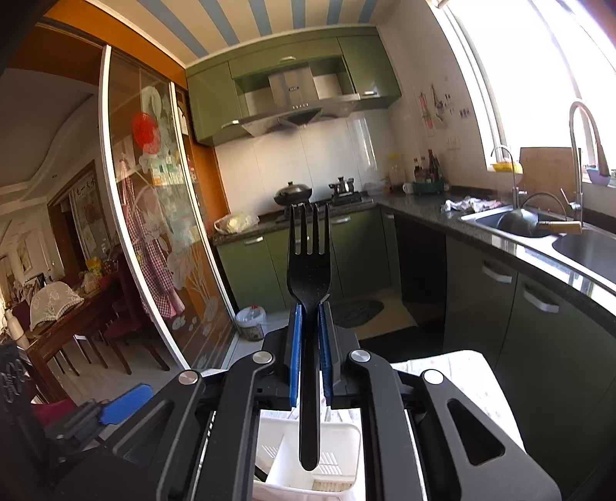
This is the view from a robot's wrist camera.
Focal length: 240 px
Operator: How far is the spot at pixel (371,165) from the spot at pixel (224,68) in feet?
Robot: 5.2 feet
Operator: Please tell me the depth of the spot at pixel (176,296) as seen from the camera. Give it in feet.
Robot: 3.8 feet
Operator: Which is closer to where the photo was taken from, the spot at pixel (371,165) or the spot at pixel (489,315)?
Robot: the spot at pixel (489,315)
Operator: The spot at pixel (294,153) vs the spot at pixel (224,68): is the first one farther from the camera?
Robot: yes
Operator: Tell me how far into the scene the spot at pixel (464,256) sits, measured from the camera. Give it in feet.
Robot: 2.2 feet
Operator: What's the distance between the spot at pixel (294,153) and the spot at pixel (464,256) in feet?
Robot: 5.8 feet
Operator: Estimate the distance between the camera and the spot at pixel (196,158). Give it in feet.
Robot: 5.5 feet
